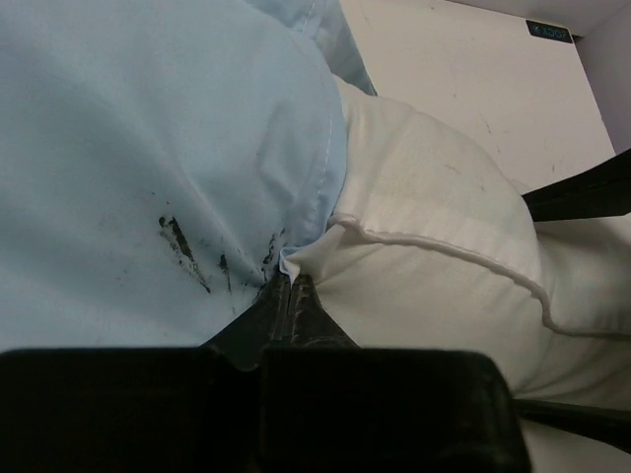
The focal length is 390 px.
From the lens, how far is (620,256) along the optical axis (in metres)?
0.176

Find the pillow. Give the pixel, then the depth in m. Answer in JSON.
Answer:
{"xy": [434, 227], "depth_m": 0.139}

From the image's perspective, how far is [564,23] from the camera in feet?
2.314

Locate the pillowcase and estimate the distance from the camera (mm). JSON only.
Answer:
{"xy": [149, 148], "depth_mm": 145}

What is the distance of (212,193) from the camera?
0.460 ft

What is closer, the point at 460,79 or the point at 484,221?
the point at 484,221

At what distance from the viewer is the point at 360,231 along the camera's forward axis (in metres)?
0.131

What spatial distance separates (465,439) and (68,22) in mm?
182

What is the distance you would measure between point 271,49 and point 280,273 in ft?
0.279

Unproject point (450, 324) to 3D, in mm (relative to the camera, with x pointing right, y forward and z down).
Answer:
(52, 141, 31)

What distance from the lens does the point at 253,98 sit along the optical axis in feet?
0.456

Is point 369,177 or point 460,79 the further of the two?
point 460,79

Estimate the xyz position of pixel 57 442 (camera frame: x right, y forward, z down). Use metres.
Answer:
(-0.020, 0.030, 0.016)

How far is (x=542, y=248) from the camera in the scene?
0.167 metres

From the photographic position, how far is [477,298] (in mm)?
141

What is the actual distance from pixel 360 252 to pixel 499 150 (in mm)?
515

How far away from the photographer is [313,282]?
0.141 meters

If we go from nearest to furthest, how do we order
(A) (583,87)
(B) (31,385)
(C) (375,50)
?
(B) (31,385) → (C) (375,50) → (A) (583,87)

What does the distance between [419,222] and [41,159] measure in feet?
0.505
